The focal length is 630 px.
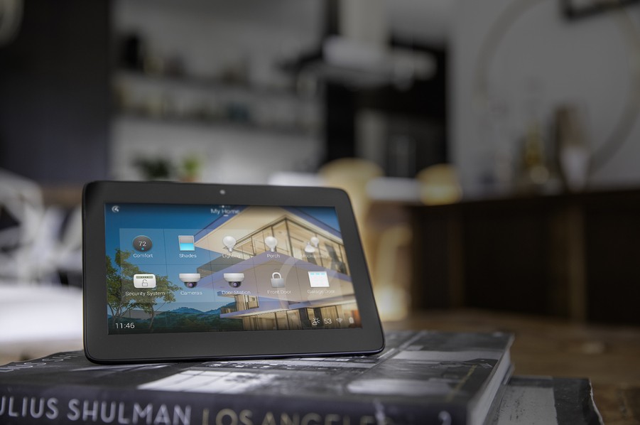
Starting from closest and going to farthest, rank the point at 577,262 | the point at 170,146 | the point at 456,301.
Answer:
the point at 577,262, the point at 456,301, the point at 170,146

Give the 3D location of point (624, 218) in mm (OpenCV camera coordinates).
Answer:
(799, 16, 1655)

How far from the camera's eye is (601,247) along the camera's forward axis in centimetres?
171

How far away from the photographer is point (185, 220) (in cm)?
51

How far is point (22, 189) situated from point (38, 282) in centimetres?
64

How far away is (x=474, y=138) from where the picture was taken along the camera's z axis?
2.74 metres

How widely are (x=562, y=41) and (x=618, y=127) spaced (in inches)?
16.1

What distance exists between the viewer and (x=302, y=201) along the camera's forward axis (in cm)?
55

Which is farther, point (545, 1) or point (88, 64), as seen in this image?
point (88, 64)

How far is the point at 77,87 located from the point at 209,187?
514 cm

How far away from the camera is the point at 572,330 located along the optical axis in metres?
1.00

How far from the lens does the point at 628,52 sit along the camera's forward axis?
2.20m

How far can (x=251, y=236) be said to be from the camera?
52 cm

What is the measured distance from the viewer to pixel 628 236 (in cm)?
166

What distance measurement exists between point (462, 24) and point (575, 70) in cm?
62

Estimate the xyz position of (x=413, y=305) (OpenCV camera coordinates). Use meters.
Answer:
(0.32, 0.32, 2.19)

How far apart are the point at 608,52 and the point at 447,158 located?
6031mm

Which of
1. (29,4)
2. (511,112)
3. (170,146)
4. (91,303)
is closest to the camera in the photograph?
(91,303)

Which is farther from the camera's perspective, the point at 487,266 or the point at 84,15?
the point at 84,15

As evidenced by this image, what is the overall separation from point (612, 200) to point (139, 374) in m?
1.55

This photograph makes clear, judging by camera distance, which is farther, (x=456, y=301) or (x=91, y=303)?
(x=456, y=301)

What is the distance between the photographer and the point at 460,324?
1.06 metres

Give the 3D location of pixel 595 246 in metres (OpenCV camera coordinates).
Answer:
(0.75, 0.09, 1.72)
